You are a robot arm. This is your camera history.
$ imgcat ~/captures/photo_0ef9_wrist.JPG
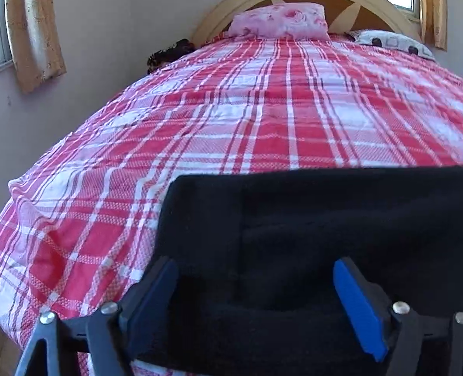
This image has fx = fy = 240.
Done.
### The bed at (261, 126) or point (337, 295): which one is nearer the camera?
The bed at (261, 126) and point (337, 295) differ in depth, and the closer of them is point (337, 295).

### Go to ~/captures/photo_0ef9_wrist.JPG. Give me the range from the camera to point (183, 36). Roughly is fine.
Seen from the camera, point (183, 36) lies at a depth of 159 cm.

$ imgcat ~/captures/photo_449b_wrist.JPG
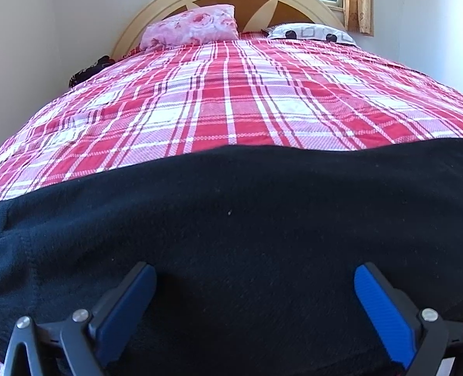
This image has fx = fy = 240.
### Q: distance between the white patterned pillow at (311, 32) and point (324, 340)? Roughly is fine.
The real-world distance between the white patterned pillow at (311, 32) and point (324, 340) is approximately 159 cm.

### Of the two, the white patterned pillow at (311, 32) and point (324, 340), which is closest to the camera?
Of the white patterned pillow at (311, 32) and point (324, 340), the one in front from the camera's view is point (324, 340).

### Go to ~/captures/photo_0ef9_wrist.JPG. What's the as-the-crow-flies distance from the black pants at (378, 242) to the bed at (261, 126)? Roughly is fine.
The estimated distance from the bed at (261, 126) to the black pants at (378, 242) is 19 cm.

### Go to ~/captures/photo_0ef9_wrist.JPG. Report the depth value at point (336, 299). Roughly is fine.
The distance between the lens and point (336, 299) is 10 cm.

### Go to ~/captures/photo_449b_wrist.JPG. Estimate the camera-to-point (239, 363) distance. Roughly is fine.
From the lens, point (239, 363) is about 7 cm away.

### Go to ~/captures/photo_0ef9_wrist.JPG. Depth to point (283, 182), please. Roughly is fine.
From the lens, point (283, 182) is about 15 cm away.

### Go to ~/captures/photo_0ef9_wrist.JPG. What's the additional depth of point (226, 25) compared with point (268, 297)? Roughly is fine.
Seen from the camera, point (226, 25) lies further off than point (268, 297) by about 137 cm.

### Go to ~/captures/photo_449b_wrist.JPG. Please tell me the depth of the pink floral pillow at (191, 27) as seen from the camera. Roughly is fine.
Looking through the camera, the pink floral pillow at (191, 27) is about 105 cm away.

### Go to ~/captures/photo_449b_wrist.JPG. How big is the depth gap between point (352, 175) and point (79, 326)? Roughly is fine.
With point (79, 326) set to zero depth, point (352, 175) sits at 8 cm.

